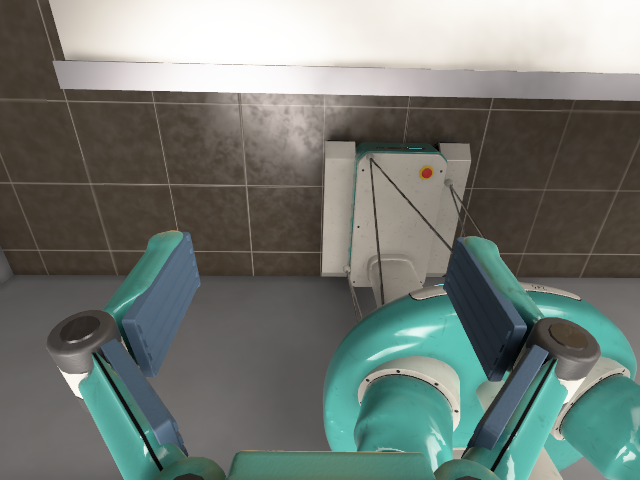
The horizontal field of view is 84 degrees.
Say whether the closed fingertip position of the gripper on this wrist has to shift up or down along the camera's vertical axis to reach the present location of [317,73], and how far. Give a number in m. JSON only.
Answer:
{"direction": "up", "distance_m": 0.206}

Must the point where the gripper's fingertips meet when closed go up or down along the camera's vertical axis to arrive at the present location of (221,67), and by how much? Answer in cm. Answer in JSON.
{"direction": "up", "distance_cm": 21.0}

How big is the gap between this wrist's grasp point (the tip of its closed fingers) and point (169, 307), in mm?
56

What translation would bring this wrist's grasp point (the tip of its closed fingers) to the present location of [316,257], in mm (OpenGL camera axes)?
(-17, -69, -1422)

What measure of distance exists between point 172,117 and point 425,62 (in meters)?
1.082

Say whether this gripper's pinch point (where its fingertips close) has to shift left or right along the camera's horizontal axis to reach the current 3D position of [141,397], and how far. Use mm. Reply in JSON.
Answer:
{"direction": "left", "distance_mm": 39}

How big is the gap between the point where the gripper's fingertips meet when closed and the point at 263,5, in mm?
397

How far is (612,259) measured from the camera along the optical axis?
5.247 ft

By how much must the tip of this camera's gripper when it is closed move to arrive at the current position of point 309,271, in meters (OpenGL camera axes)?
(-0.048, -0.134, -1.455)

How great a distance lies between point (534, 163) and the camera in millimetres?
1383

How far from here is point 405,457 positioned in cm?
5.7

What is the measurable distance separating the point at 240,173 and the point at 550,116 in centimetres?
117.1

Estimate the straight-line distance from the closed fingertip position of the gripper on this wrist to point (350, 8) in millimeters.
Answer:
394

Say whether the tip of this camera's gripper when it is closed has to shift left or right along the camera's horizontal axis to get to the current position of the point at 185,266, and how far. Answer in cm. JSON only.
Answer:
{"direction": "left", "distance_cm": 4.8}

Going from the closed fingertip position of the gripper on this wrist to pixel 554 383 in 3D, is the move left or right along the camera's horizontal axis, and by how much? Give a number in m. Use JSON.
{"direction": "right", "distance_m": 0.056}

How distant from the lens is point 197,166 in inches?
53.43

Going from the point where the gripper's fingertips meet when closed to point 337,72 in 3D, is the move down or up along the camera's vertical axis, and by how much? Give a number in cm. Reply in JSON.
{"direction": "up", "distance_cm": 20.7}

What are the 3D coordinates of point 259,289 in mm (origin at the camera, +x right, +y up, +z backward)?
(-257, -210, -1507)

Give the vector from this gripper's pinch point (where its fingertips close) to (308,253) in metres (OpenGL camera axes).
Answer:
(-0.051, -0.051, -1.412)

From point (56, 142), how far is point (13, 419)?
92.1 cm
